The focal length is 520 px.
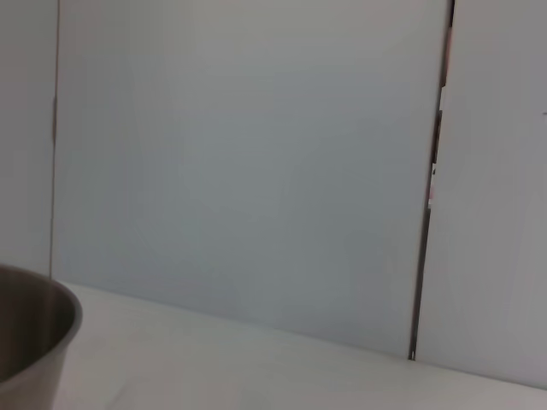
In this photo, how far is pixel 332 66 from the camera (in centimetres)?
44.3

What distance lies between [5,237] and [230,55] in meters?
0.365

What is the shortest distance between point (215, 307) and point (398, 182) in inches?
8.73

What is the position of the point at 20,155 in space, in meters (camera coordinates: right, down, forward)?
(-0.299, -0.058, 0.606)

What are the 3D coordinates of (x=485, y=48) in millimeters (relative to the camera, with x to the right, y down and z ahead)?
(156, -119, 394)

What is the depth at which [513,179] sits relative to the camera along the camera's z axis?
396 mm

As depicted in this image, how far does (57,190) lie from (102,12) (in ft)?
0.658

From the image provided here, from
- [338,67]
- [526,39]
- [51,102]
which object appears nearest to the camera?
[526,39]

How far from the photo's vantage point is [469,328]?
1.389 feet

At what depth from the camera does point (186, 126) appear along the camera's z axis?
0.509m

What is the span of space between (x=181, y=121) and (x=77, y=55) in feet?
0.494

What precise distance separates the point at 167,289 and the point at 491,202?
32.6 centimetres

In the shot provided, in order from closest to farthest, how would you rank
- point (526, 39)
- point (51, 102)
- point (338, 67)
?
point (526, 39), point (338, 67), point (51, 102)

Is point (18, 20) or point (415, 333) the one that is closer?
point (415, 333)

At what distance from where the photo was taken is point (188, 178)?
51.4 centimetres

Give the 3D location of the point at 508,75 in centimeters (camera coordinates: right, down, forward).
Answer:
(17.1, -9.8, 39.0)

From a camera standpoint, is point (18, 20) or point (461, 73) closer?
point (461, 73)

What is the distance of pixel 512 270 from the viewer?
405 mm

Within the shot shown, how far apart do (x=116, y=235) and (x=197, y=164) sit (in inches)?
5.09

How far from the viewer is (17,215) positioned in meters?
0.617

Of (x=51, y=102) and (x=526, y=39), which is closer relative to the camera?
(x=526, y=39)

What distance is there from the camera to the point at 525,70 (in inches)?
15.17

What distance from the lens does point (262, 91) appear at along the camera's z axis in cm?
47.2
